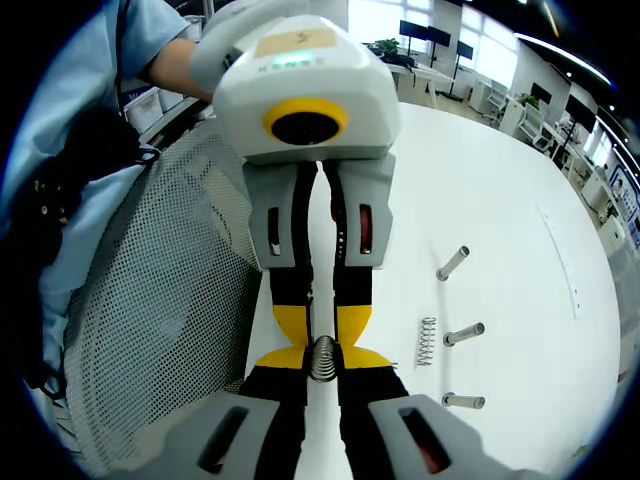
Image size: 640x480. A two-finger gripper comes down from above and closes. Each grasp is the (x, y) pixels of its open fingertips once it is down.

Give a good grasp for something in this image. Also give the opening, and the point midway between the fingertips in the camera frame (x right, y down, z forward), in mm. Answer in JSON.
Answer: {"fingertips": [[443, 254], [461, 275]], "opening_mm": 34, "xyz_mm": [147, 19, 210]}

